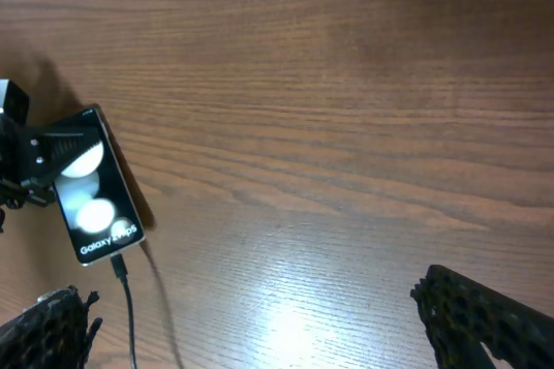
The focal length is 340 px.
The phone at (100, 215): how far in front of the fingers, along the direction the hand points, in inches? 8.9 inches
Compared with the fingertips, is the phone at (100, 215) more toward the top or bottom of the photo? Top
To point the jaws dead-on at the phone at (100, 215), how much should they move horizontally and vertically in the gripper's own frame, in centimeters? Left 14.5 centimeters, down 10.1 centimeters
